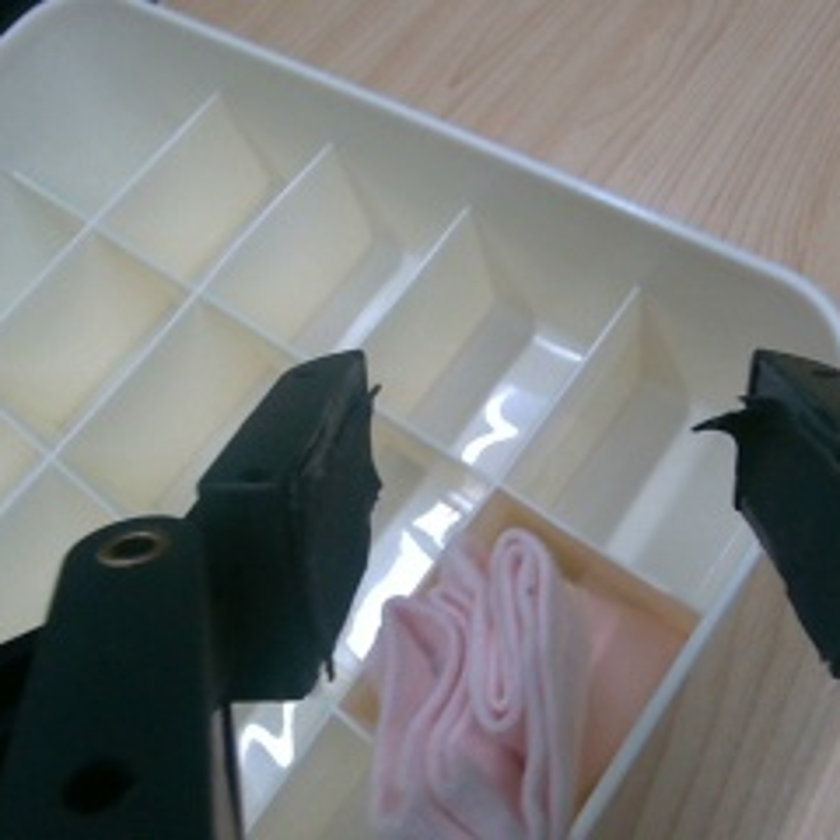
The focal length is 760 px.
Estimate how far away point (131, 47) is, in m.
0.274
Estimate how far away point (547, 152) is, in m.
0.288
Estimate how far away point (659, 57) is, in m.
0.296
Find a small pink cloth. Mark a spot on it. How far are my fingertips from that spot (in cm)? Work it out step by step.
Where the fingertips would meet: pixel (573, 463), depth ≈ 11.2 cm
Small pink cloth: pixel (481, 656), depth ≈ 14.8 cm
Forward = object depth - fingertip depth = 14.8 - 11.2 = 3.6 cm
Right of the fingertips ≈ -1.4 cm
Down from the fingertips ≈ 4.0 cm
Distance = √(forward² + right² + down²) = √(3.6² + (-1.4)² + 4.0²) = 5.6 cm
